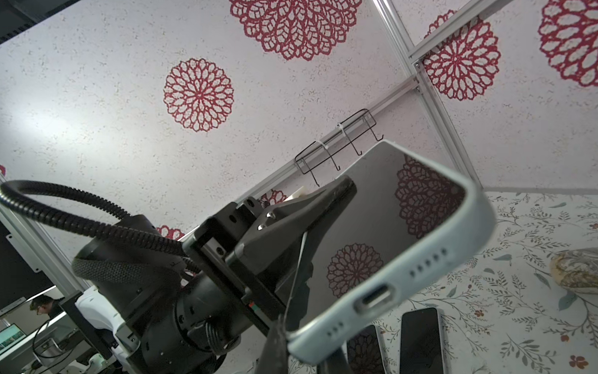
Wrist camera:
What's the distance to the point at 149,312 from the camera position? around 203 mm
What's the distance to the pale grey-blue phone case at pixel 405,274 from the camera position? around 62 mm
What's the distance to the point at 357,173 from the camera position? around 169 mm
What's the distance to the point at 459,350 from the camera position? around 377 mm
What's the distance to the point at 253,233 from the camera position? around 160 mm
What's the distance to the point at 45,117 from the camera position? around 588 mm
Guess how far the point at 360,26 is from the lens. around 718 mm
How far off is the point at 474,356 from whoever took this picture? around 357 mm
